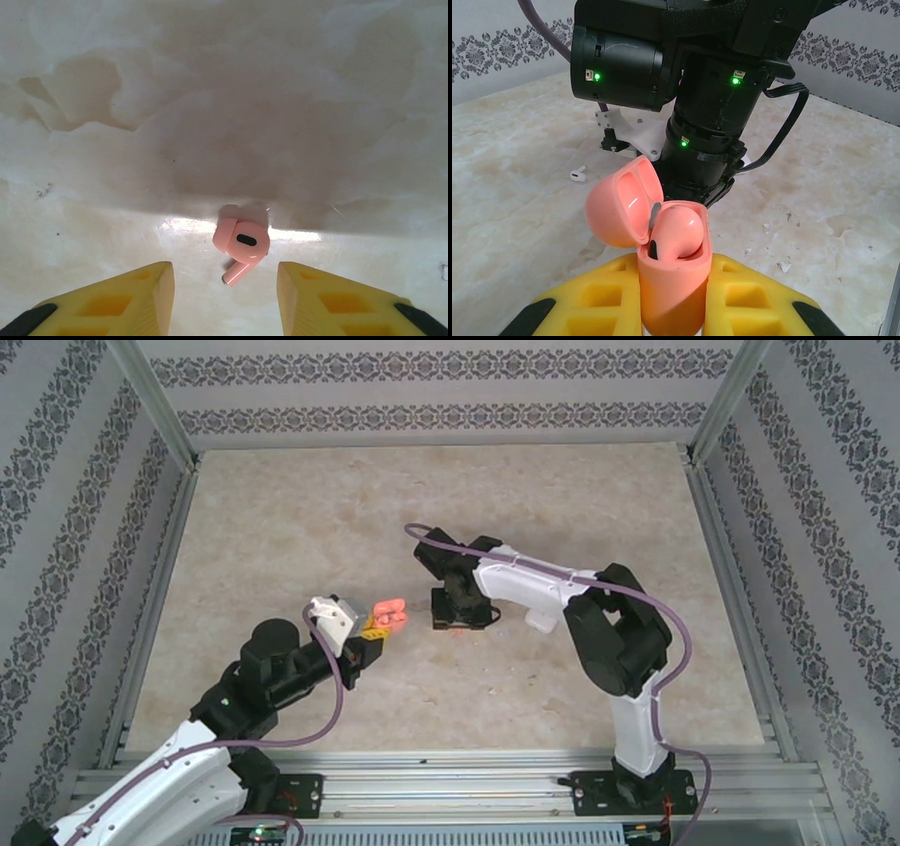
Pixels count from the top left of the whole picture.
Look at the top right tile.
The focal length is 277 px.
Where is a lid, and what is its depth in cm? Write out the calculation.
Position in the image: (624, 203)
Endpoints: (608, 176), (648, 240)
Apparent span = sqrt((648 - 608)^2 + (240 - 176)^2) = 75 px
True span ≈ 2.1 cm
Distance = focal length * true span / apparent span = 277 * 2.1 / 75 = 7.8 cm
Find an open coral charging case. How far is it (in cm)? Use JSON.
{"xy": [669, 294], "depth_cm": 7.0}
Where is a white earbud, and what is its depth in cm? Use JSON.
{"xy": [578, 175], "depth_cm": 38.1}
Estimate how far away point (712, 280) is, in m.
0.071
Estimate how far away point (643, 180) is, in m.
0.105
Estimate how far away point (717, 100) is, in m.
0.178
